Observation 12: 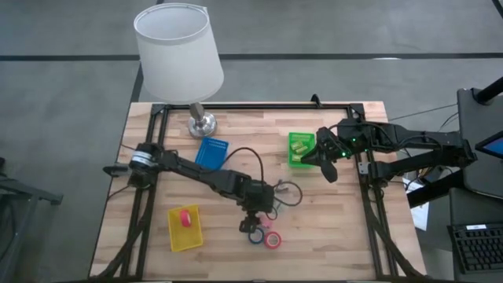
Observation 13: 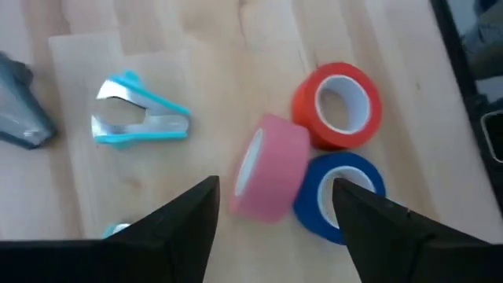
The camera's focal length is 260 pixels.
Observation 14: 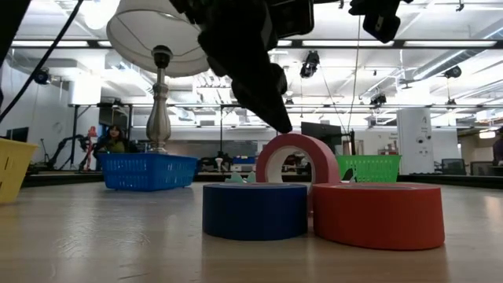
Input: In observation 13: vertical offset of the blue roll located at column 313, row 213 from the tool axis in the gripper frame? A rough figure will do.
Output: Down 4 cm
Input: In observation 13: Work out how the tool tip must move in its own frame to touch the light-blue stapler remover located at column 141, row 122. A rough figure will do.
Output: Left 9 cm, up 1 cm, forward 7 cm
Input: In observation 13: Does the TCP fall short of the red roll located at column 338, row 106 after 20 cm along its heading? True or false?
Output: False
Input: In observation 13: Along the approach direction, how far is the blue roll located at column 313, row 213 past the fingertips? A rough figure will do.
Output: 4 cm
